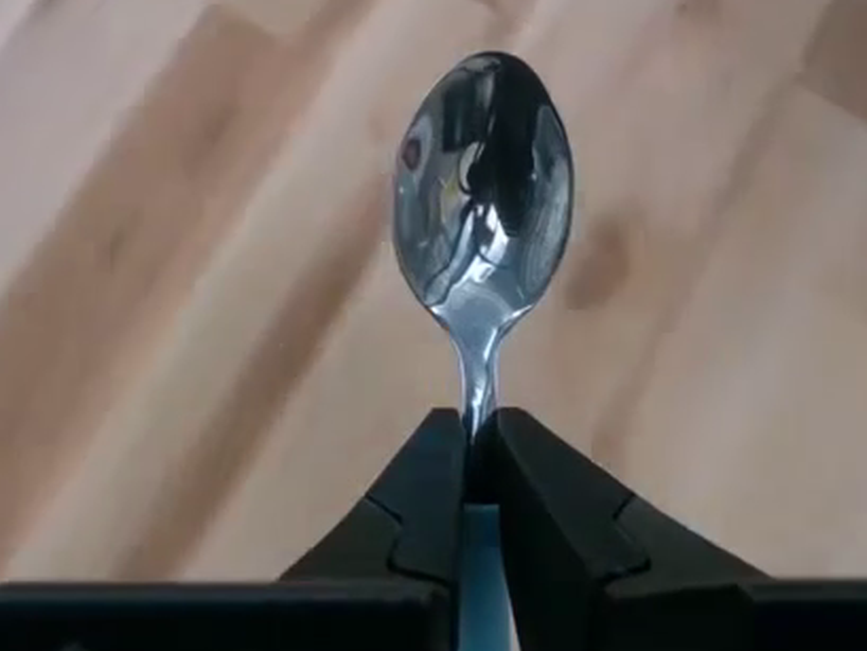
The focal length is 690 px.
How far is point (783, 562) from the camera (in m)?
0.216
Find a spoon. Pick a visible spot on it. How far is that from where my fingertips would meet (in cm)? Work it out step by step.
Where the fingertips would meet: pixel (483, 444), depth ~ 11.0 cm
Spoon: pixel (484, 157), depth ~ 10.1 cm
Forward = object depth - fingertip depth = 10.1 - 11.0 = -0.9 cm
Right of the fingertips ~ -0.1 cm
Down from the fingertips ~ -4.4 cm
Straight-line distance = sqrt(forward**2 + right**2 + down**2) = sqrt((-0.9)**2 + (-0.1)**2 + (-4.4)**2) = 4.5 cm
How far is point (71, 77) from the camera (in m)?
0.202
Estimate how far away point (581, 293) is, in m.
0.216
